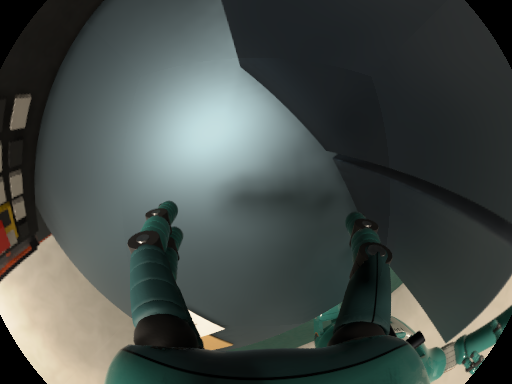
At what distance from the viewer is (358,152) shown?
0.122 meters

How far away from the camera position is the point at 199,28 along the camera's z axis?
0.510 ft

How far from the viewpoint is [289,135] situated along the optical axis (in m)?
0.206

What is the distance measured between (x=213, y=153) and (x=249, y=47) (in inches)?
5.43

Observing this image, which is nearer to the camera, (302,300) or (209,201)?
(209,201)

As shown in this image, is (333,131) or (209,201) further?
(209,201)

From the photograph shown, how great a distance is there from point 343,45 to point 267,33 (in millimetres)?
55

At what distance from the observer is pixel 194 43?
0.539ft

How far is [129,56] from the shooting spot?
0.161 m

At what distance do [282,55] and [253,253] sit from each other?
0.258m

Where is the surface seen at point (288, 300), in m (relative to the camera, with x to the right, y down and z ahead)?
(0.067, 0.225, 0.301)

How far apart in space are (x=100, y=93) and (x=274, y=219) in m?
0.379

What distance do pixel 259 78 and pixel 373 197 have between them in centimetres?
17.9

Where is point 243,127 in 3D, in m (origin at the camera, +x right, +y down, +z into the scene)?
(-0.016, -0.081, 0.204)

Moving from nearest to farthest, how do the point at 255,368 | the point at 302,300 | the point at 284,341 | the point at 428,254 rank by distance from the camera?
the point at 255,368 < the point at 428,254 < the point at 302,300 < the point at 284,341

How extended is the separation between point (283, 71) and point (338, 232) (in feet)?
0.786

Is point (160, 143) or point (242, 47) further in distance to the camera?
point (160, 143)

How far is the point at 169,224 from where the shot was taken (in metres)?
0.102

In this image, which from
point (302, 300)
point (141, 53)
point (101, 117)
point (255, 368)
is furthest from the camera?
point (302, 300)

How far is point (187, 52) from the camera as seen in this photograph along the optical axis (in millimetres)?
169

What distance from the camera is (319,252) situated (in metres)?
0.261

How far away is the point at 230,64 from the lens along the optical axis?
177 mm

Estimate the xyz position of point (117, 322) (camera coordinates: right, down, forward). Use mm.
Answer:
(-2061, 1942, 1395)
